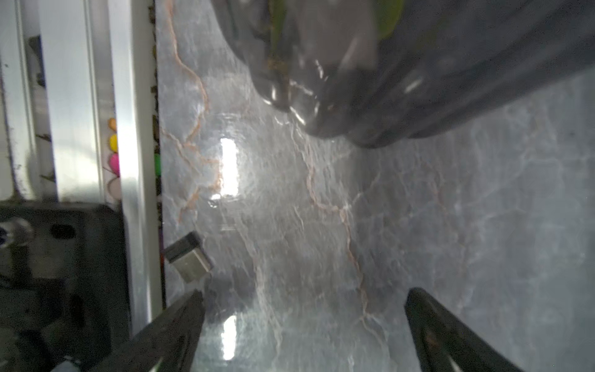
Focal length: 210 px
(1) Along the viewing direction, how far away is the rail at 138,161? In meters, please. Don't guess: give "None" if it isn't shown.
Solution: Approx. 0.097 meters
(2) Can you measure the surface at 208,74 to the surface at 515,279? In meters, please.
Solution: Approx. 0.172 meters
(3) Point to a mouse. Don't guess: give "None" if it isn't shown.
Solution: None
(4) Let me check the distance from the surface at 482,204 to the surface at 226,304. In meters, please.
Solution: Approx. 0.132 meters
